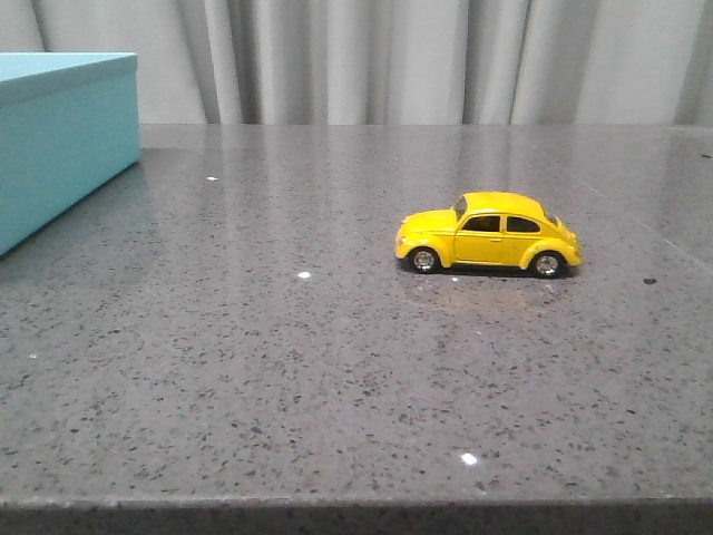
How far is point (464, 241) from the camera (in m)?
0.31
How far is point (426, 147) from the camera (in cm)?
76.4
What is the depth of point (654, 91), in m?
0.75
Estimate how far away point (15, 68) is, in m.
0.54
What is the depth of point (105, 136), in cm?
46.7
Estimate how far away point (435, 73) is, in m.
0.73
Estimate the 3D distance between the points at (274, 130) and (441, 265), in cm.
52.2
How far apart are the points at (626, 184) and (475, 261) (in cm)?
60.9
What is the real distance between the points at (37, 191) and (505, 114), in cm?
58.6
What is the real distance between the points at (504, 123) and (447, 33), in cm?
14.1
